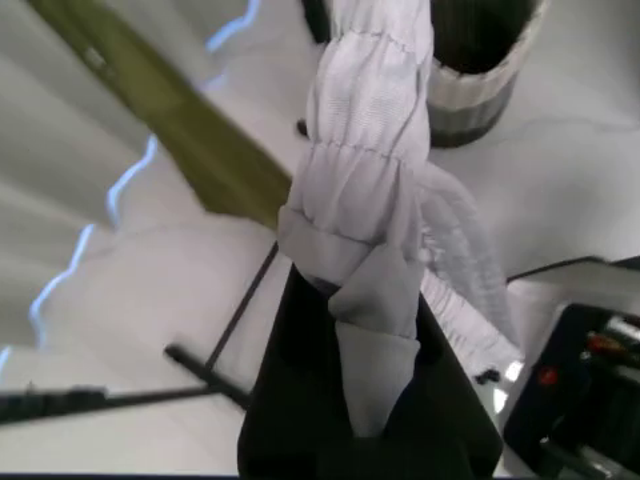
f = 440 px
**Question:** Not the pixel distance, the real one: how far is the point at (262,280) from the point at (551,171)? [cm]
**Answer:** 79.4 cm

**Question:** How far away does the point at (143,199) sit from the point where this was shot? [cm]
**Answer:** 136.2 cm

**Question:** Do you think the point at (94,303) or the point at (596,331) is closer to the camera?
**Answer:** the point at (596,331)

